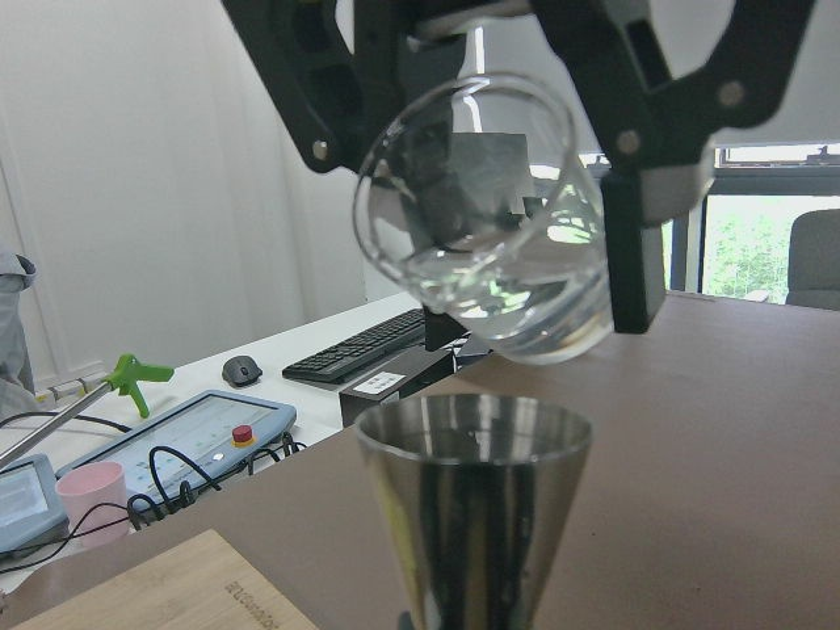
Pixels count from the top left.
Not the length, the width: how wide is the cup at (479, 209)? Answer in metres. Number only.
0.080
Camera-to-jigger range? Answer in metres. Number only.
0.113
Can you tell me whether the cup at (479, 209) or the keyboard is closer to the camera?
cup
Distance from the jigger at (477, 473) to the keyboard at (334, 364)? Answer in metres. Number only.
1.107
